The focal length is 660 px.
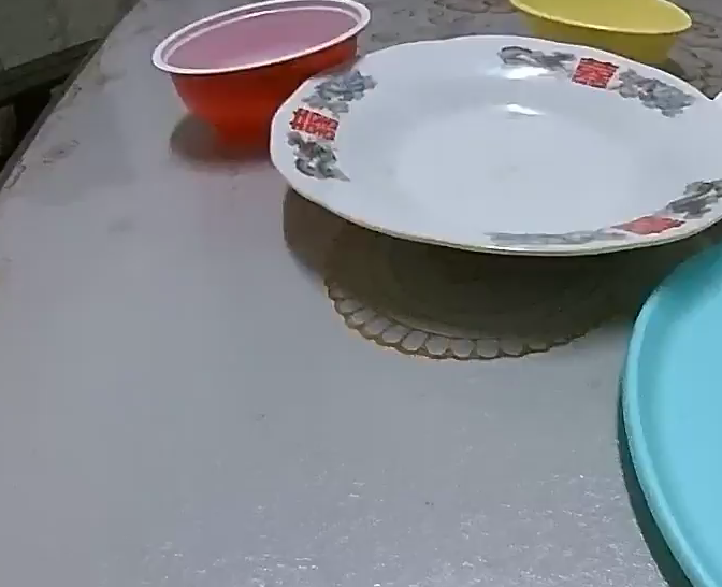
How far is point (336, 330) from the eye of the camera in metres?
0.231

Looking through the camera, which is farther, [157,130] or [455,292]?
[157,130]

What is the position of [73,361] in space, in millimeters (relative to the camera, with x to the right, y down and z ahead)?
(-112, 21, 239)

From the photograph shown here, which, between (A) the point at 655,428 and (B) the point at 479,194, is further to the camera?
(B) the point at 479,194

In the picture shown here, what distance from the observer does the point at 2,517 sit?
189mm

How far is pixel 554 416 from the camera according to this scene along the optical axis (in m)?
0.192

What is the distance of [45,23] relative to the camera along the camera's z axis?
1.822 metres

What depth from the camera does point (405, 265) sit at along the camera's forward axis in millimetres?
253

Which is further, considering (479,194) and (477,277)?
(479,194)

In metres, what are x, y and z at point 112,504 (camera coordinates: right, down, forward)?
(-0.079, 0.061, 0.187)

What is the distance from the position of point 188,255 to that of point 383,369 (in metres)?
0.112

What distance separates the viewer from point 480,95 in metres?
0.326

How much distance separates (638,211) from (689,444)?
104 mm

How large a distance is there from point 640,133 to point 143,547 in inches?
10.52

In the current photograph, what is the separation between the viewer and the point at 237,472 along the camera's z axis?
19.1cm

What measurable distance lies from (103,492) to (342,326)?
0.099 meters

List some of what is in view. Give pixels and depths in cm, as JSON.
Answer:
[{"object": "big white plate", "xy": [511, 142], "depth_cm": 30.2}, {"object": "table", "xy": [145, 437], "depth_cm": 20.6}]

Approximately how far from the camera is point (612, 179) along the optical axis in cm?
27.1
